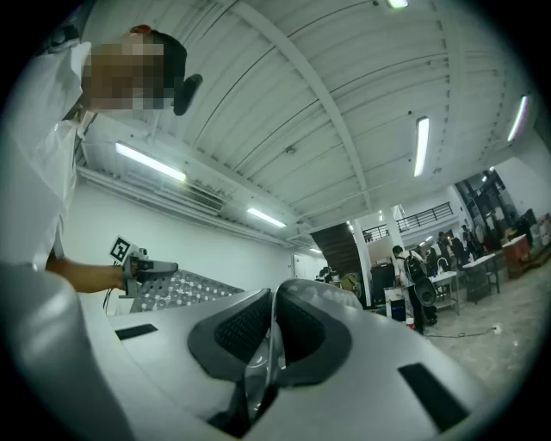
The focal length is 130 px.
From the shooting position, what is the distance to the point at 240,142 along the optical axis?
1.62 m

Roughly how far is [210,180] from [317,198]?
2.28 meters

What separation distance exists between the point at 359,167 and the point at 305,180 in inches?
38.18

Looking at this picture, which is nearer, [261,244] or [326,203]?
[326,203]

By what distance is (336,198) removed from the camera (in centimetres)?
290.2

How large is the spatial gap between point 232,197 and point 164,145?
1624mm

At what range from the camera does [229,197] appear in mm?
2738

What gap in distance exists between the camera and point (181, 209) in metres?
2.31

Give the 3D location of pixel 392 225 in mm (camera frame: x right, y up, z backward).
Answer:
(2736, -88, -2465)

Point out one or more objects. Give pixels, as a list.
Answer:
- mat (176, 288)

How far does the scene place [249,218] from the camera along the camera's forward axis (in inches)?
140.43

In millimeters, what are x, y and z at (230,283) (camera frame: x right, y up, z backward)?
(-1161, -1613, -3108)

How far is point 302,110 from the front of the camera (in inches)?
49.11

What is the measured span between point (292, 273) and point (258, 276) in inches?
69.22

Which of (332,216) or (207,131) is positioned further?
(332,216)

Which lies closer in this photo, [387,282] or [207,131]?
[207,131]

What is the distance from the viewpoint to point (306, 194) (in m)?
2.74

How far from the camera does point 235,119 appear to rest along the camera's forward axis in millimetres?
1320
